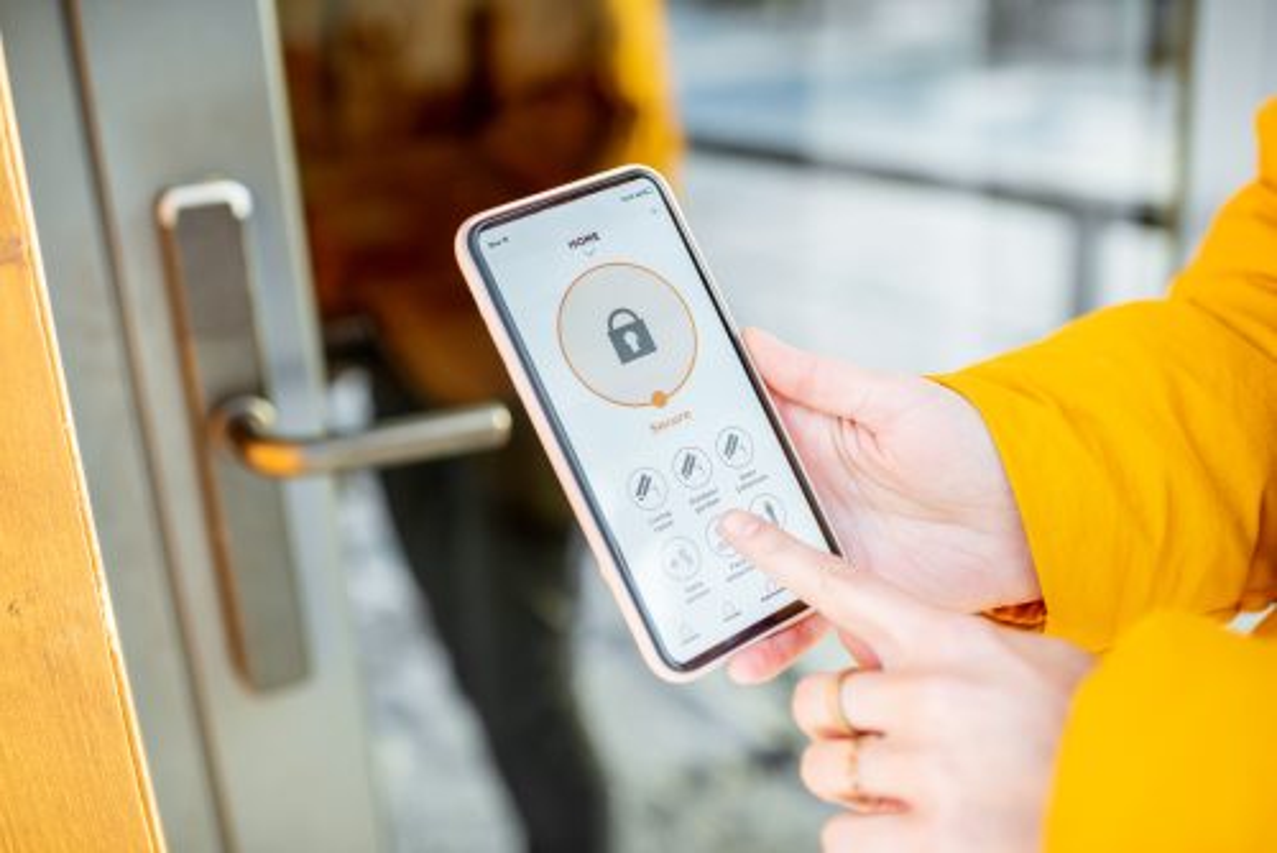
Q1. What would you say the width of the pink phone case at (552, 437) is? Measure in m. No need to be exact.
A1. 0.07 metres

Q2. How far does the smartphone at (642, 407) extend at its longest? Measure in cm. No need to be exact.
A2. 16 centimetres

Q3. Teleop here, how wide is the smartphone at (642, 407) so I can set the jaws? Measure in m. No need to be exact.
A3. 0.07 metres

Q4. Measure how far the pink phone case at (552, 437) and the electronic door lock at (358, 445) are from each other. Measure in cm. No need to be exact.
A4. 19 centimetres

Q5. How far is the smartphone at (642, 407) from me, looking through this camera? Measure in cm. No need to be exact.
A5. 64 centimetres

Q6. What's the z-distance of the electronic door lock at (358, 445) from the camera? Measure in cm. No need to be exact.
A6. 80 centimetres

